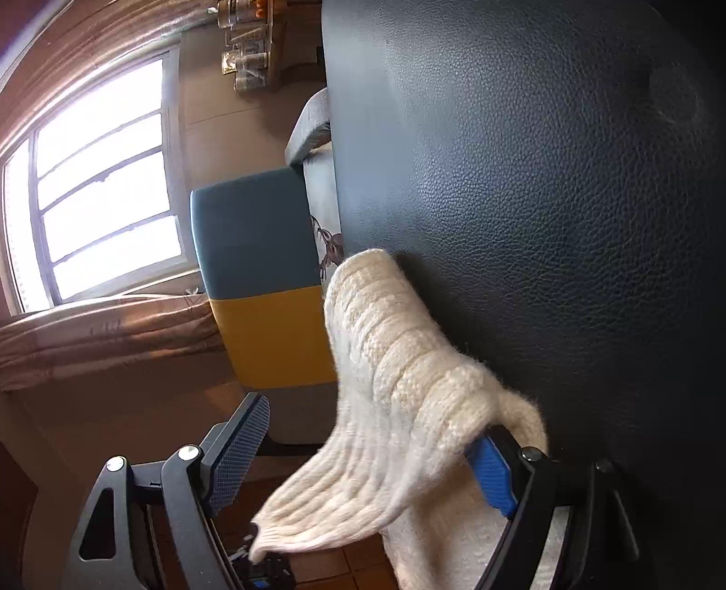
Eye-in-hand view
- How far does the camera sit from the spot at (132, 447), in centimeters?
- 102.9 cm.
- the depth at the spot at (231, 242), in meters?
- 0.792 m.
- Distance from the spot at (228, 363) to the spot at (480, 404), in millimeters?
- 1288 mm.
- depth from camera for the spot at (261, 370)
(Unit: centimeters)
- 97.8 cm.
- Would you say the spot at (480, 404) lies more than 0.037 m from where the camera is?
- Yes.
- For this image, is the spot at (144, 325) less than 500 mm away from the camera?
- No.
